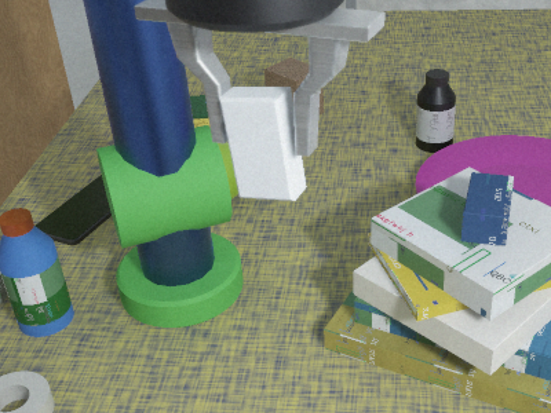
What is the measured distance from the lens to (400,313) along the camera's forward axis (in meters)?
0.695

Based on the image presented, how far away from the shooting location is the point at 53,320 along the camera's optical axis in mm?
796

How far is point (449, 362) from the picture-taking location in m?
0.693

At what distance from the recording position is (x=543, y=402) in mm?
650

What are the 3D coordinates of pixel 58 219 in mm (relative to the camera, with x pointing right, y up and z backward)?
(-264, -16, -967)

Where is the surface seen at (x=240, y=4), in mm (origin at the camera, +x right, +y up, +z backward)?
(-12, 72, -279)

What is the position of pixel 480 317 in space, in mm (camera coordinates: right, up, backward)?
(174, -94, -656)

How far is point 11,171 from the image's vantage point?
148.4 cm

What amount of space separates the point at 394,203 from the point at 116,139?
0.378 meters

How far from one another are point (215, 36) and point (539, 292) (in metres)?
0.945

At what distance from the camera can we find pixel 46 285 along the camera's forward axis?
0.775 metres

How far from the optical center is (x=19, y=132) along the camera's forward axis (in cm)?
151.4

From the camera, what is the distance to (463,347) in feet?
2.130

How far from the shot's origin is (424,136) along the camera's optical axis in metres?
1.045
